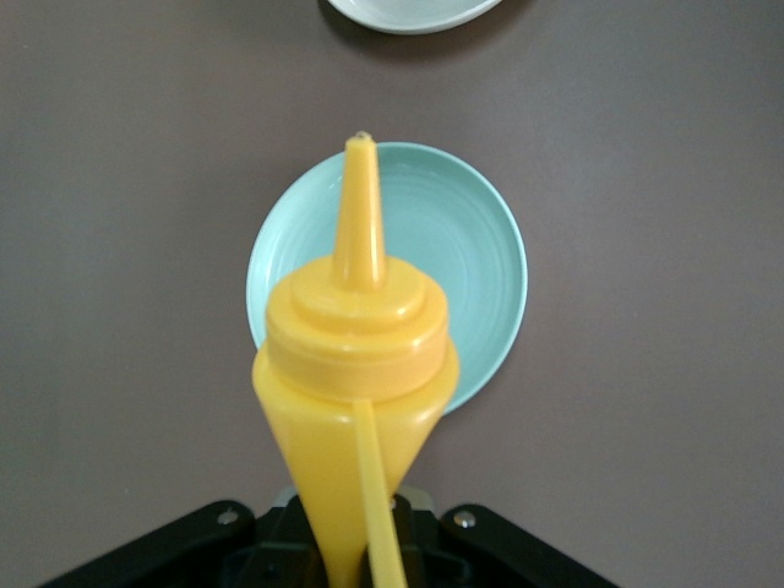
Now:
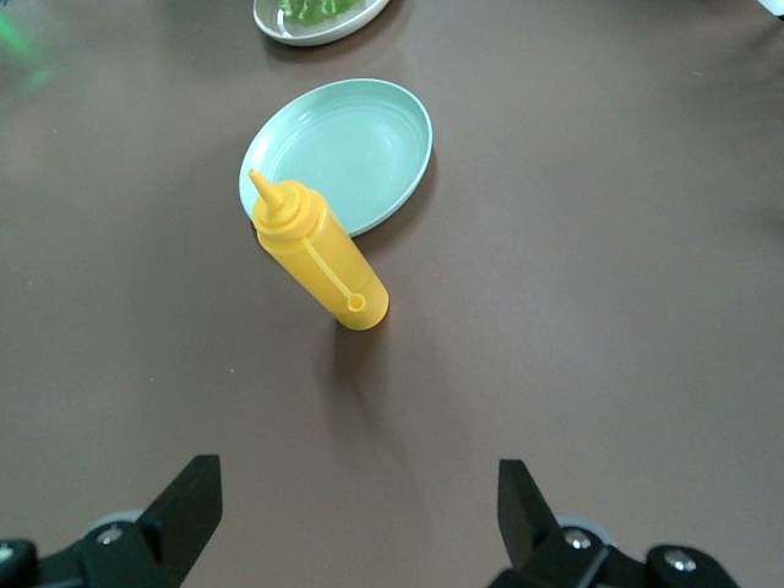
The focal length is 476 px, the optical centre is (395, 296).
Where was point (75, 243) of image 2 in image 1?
[53, 253]
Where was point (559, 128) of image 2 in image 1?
[707, 336]
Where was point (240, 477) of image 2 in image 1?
out of view
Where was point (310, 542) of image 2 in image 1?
out of view
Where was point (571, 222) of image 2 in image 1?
[671, 499]
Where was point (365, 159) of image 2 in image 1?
hidden
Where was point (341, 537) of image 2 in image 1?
out of view
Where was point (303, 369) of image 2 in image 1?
hidden
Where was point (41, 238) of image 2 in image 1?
[14, 227]
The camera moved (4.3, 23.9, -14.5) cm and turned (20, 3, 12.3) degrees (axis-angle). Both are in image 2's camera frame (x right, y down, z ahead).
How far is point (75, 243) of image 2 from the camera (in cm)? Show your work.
Same point in image 1: (53, 253)
Lens distortion: small
Without the rotation = (53, 253) rotated by (-20, -3, -12.3) degrees = (9, 509)
Parallax in y = 509 - 243 = 266 px
Pixels from centre = 509 - 296 = 213 px
Depth = (focal length · move down - pixels from centre · move ahead) / parallax = (476 · 23.9 - 213 · (-14.5)) / 266 = (11376.4 - (-3088.5)) / 266 = 14464.9 / 266 = 54.4 cm
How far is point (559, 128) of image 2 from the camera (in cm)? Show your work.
Same point in image 1: (707, 336)
Lens distortion: small
Without the rotation = (707, 336) rotated by (-20, -3, -12.3) degrees = (712, 439)
Parallax in y = 439 - 128 = 311 px
Pixels from centre = 439 - 296 = 143 px
Depth = (focal length · move down - pixels from centre · move ahead) / parallax = (476 · 23.9 - 143 · (-14.5)) / 311 = (11376.4 - (-2073.5)) / 311 = 13449.9 / 311 = 43.2 cm
